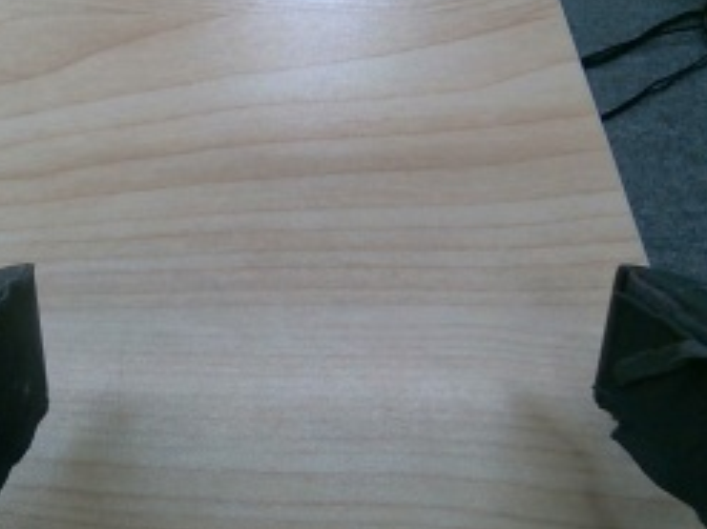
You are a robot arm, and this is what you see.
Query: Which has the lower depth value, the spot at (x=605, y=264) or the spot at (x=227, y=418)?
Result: spot at (x=227, y=418)
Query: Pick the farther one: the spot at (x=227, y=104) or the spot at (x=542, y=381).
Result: spot at (x=227, y=104)
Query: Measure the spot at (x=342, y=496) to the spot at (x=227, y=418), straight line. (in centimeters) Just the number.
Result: 2.3
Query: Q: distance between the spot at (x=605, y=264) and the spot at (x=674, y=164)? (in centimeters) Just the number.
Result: 105.5
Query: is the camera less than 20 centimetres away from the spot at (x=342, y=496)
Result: yes
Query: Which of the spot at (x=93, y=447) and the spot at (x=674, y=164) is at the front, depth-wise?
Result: spot at (x=93, y=447)
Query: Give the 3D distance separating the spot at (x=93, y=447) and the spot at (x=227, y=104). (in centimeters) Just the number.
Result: 8.1
